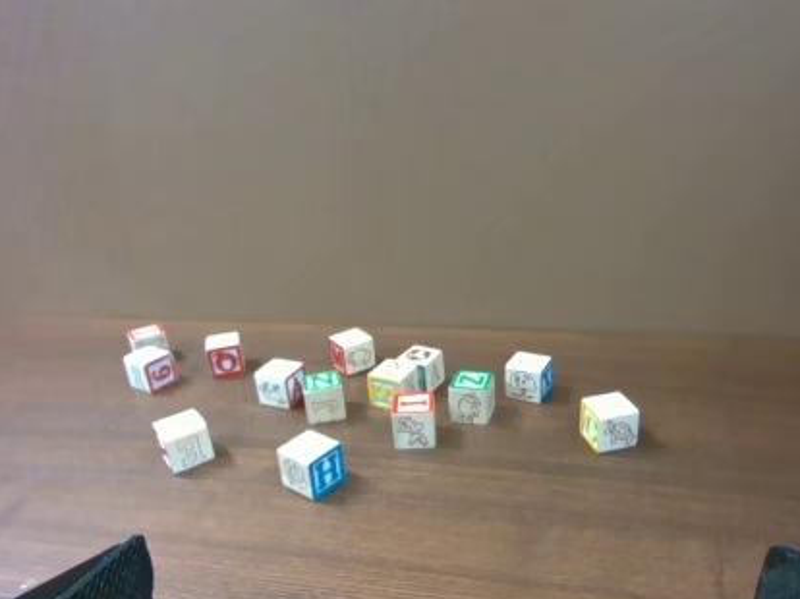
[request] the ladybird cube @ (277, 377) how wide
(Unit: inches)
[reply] 1.5 in
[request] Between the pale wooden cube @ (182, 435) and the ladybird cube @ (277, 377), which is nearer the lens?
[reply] The pale wooden cube
